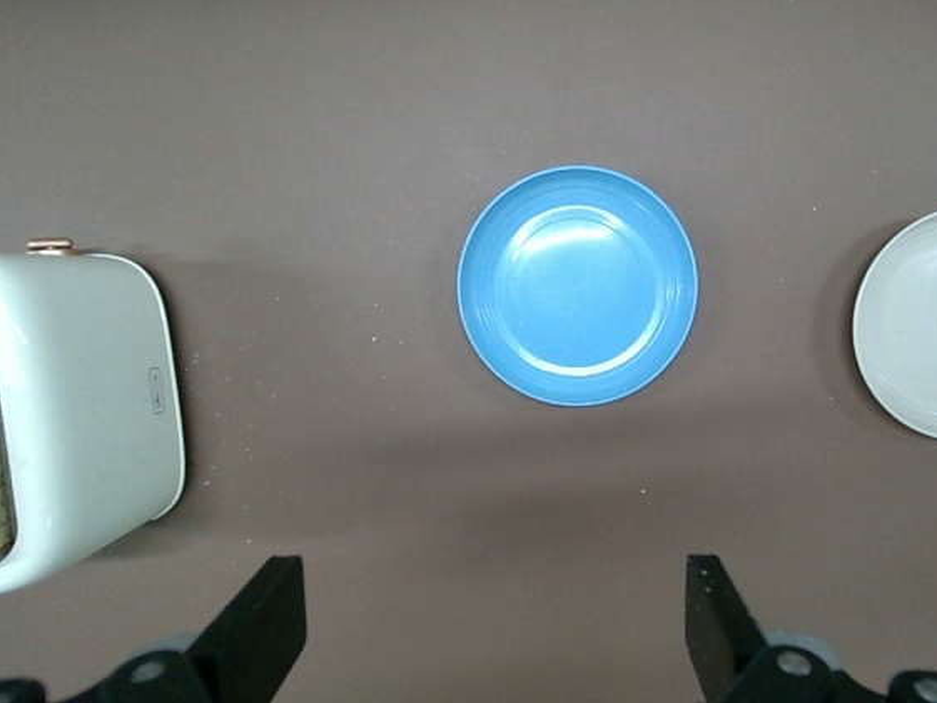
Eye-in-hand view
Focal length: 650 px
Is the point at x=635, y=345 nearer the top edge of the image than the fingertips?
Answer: yep
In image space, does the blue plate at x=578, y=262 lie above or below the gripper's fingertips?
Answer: above
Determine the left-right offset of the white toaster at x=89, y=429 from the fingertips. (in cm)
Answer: 29.9 centimeters to the left
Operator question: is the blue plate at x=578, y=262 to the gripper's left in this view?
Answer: nope
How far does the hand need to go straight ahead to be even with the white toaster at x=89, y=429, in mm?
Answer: 274 millimeters
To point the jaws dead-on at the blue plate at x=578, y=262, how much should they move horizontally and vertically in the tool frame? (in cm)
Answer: 4.4 centimeters to the right and 8.0 centimeters up
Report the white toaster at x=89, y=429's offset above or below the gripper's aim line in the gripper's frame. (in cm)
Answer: 3.5 centimeters down
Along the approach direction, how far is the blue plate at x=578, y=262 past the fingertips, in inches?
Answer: 15.4 inches
